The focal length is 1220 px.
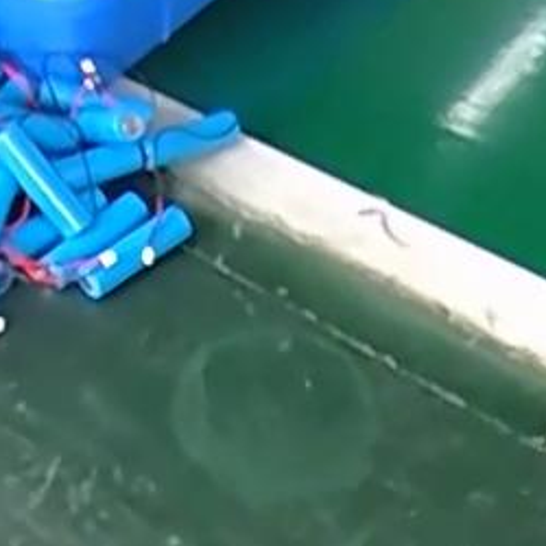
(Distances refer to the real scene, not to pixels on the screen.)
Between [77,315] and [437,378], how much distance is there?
0.136 metres

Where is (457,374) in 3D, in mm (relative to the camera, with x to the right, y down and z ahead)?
(66, 37, 451)

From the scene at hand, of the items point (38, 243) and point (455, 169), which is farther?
point (455, 169)

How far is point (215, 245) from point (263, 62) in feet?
0.993

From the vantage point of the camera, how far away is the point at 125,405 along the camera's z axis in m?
0.433

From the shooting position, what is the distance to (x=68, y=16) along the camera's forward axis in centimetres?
48.4

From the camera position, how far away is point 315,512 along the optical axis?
1.350ft

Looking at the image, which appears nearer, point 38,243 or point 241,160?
point 38,243

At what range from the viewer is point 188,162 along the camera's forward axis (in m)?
0.509

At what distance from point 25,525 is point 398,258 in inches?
7.22

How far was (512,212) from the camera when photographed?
85.5cm

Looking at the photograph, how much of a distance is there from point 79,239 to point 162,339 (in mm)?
52

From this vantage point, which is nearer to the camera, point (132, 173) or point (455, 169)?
point (132, 173)

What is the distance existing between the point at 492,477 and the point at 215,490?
0.311 ft

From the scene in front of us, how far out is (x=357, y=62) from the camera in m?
0.793

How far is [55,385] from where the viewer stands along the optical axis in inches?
17.25

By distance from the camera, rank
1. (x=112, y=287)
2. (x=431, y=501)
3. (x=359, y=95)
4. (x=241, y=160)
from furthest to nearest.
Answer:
1. (x=359, y=95)
2. (x=241, y=160)
3. (x=112, y=287)
4. (x=431, y=501)

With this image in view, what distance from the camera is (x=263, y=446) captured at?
1.396 ft

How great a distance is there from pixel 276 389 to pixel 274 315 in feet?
0.120

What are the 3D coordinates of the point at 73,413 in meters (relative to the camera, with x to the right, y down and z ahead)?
(-0.071, 0.050, 0.430)

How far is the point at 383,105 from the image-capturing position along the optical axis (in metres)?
0.814

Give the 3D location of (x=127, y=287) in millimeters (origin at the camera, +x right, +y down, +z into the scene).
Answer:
(-56, 6, 473)

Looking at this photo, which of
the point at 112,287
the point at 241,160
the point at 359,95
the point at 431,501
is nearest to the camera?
the point at 431,501
